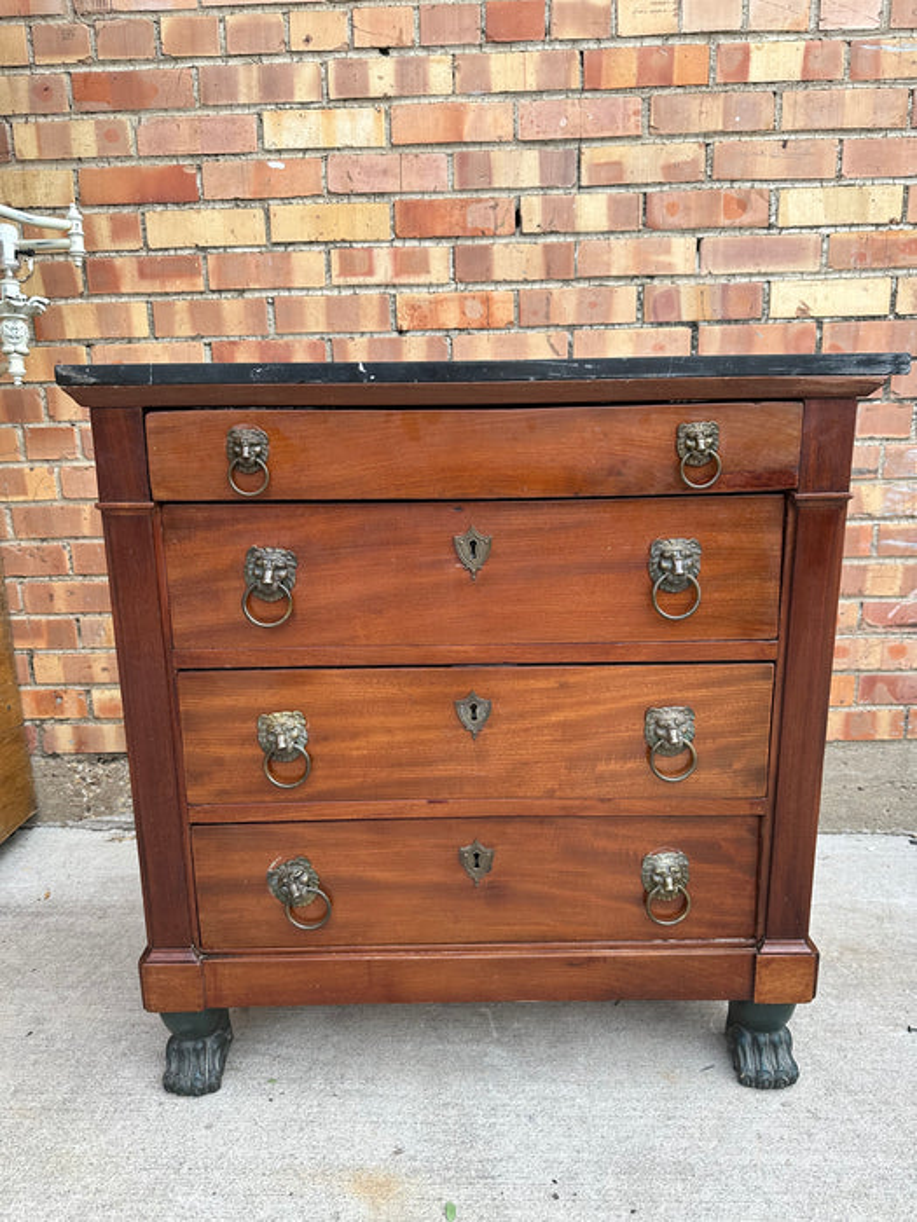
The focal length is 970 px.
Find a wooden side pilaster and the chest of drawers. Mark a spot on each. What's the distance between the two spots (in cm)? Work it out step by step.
Wooden side pilaster: at (145, 707), depth: about 120.7 cm
Chest of drawers: at (477, 678), depth: about 120.9 cm
Offset in the image plane: about 41.6 cm
Depth offset = 120.9 - 120.7 = 0.2 cm
Total distance = sqrt(offset in the image plane^2 + depth offset^2) = sqrt(41.6^2 + 0.2^2) = 41.6 cm
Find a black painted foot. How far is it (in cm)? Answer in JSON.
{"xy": [196, 1051], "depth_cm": 130.8}
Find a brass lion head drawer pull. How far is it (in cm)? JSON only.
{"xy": [283, 744], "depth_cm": 120.5}
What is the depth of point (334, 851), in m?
1.260
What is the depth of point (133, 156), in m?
1.729
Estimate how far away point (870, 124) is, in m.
1.685
